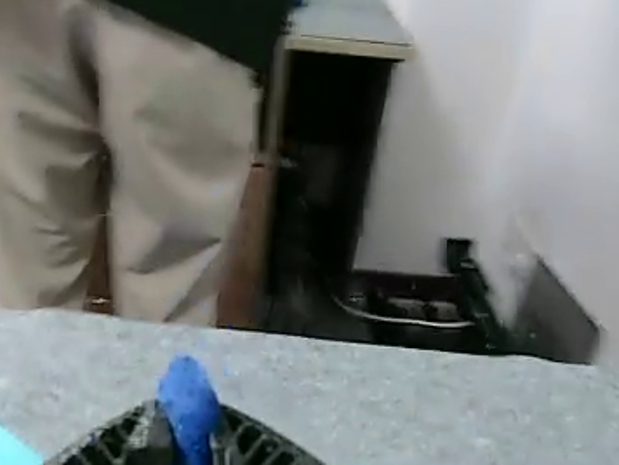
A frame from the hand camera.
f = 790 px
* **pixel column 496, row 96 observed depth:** 1.698 m
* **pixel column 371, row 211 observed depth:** 1.915 m
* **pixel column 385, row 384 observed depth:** 0.620 m
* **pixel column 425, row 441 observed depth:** 0.571 m
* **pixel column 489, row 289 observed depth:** 1.793 m
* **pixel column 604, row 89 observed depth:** 1.370 m
